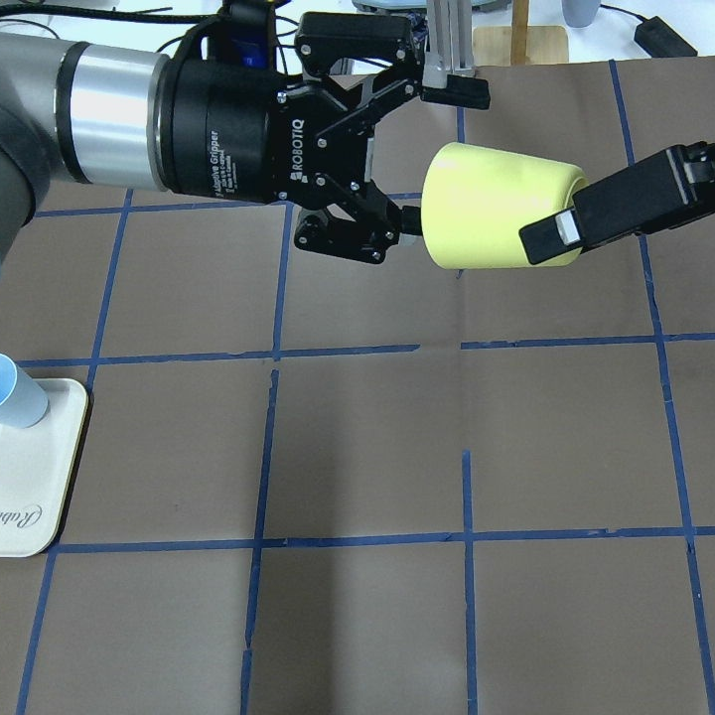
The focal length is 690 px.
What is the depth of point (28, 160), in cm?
34.6
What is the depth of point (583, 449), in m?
0.821
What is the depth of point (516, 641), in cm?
73.7
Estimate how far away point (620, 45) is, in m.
1.184
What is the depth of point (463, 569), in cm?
77.1
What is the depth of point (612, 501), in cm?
79.4
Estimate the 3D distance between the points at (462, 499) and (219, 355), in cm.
36.8
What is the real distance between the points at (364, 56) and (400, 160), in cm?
67.1
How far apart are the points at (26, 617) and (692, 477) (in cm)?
76.7
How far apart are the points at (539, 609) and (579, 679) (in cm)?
7.8
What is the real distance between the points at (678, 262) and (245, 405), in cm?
58.9
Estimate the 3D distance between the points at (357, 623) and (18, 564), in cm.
40.3
